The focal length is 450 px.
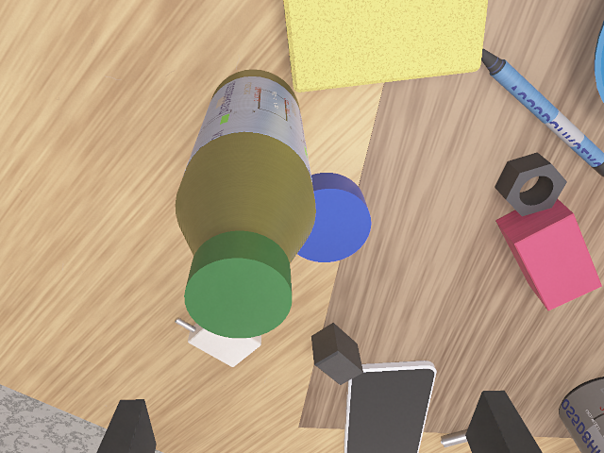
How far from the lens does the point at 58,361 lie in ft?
1.16

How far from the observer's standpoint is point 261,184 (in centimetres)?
14.3

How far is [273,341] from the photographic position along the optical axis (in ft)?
1.17

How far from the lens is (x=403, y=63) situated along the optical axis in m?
0.22

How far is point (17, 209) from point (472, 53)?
0.28 m

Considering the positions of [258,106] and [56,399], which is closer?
[258,106]

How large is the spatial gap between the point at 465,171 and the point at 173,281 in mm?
211

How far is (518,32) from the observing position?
23.8 cm

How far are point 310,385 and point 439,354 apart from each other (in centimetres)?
11.2

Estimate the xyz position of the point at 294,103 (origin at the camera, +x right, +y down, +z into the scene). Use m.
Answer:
(-0.004, -0.063, 0.230)

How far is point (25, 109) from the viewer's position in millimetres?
245

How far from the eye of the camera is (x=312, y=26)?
20.5cm

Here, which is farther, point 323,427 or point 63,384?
point 323,427

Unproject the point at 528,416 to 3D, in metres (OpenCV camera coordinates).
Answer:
(0.219, 0.184, 0.431)

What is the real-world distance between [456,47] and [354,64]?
0.161ft

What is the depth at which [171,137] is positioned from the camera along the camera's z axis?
259 millimetres

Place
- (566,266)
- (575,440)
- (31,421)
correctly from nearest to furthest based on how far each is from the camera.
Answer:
(566,266)
(575,440)
(31,421)
